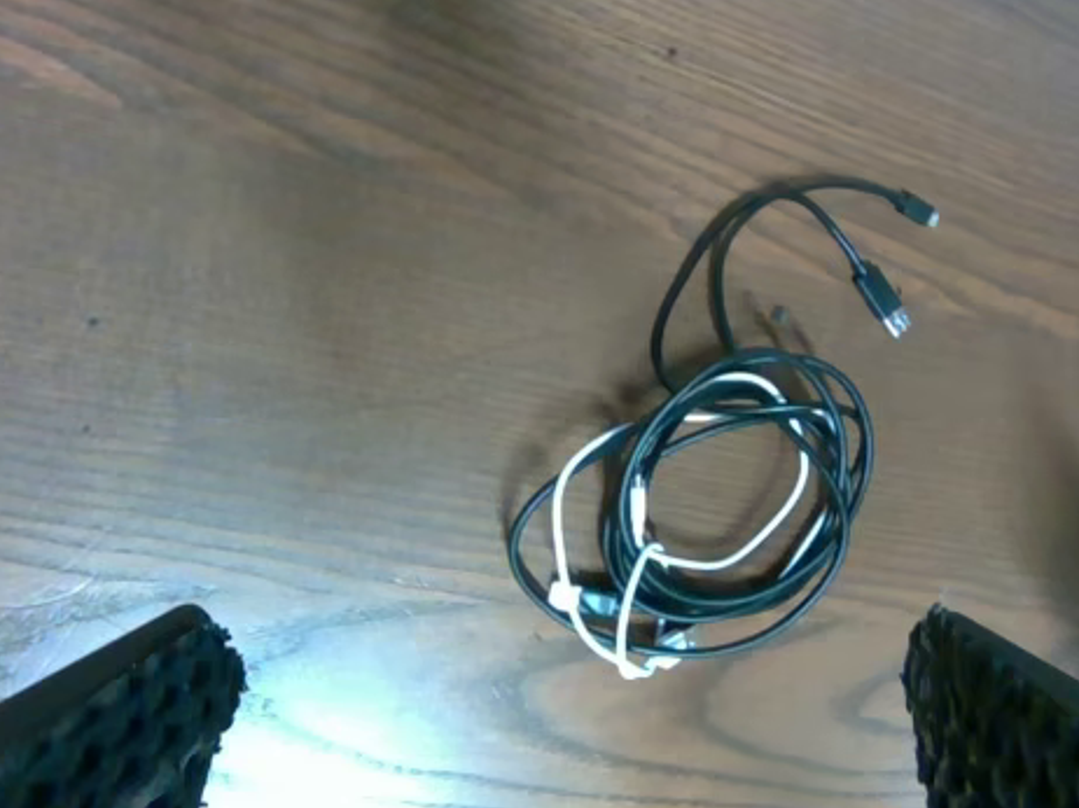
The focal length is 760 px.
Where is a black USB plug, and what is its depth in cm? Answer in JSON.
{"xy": [879, 295], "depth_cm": 41.1}
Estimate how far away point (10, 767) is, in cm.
6.0
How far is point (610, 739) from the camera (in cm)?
35.2
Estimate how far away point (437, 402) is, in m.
0.332
